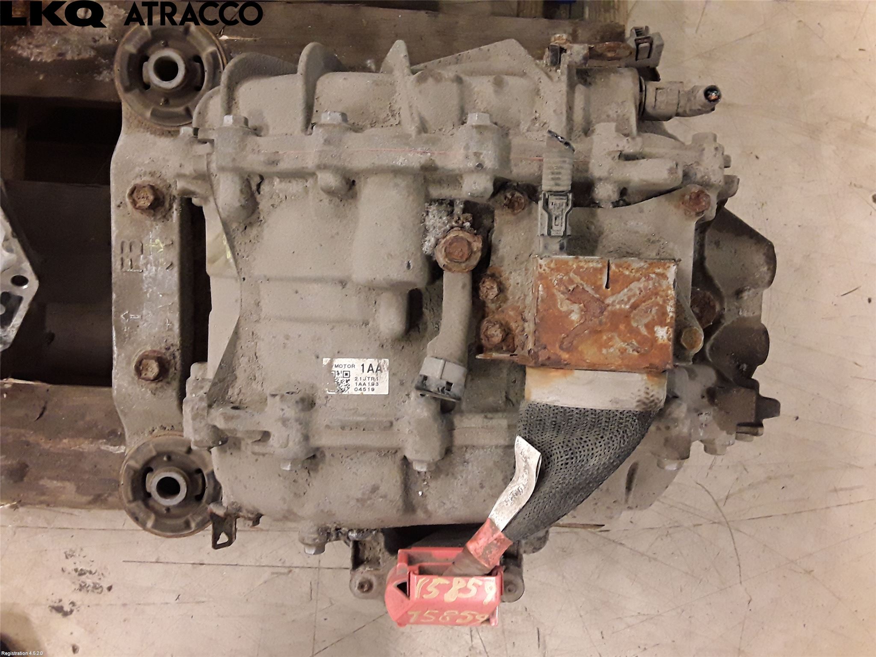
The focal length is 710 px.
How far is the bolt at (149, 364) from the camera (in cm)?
55.8
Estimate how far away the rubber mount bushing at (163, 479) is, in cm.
58.4
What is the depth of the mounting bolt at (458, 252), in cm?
45.2
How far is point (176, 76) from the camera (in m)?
0.524
